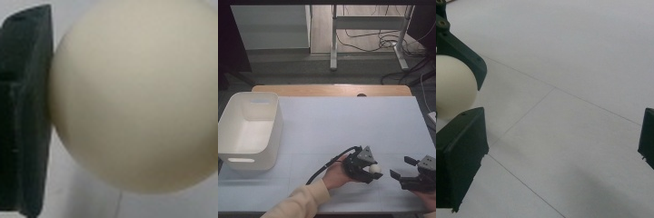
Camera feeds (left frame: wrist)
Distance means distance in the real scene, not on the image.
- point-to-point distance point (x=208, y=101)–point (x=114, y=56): 1.6 cm
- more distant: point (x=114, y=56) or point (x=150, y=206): point (x=150, y=206)
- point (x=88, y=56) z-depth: 7.6 cm
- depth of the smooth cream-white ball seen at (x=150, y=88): 7.2 cm
